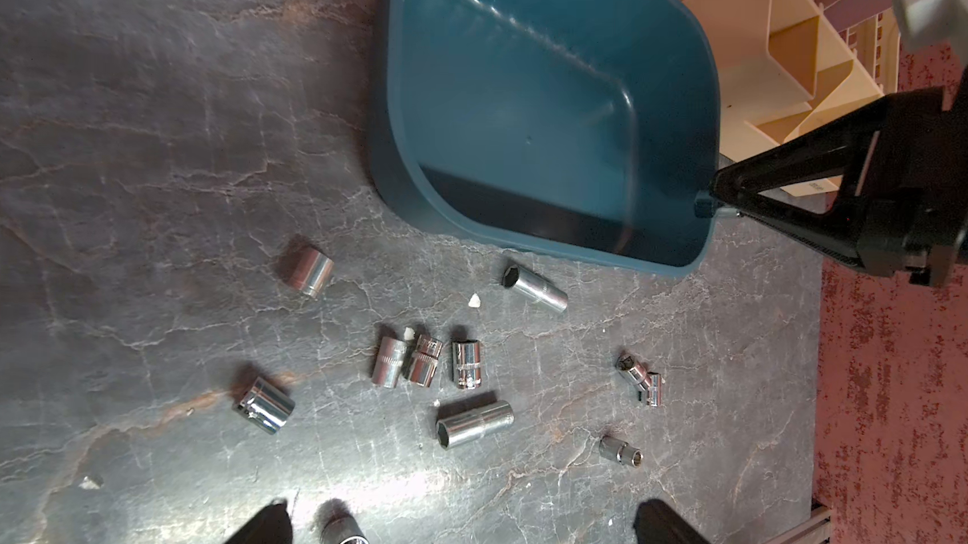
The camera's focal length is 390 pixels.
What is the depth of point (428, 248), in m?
0.227
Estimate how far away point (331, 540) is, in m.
0.188
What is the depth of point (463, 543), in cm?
24.1
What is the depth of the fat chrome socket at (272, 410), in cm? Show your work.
Physical span ≈ 2.0 cm
Edges: (247, 392), (286, 420)
Span in pixels = √((286 − 247)² + (420 − 392)²) = 48 px
Distance from the camera = focal length × physical span ÷ span in pixels = 390 × 2.0 ÷ 48 = 16.2 cm
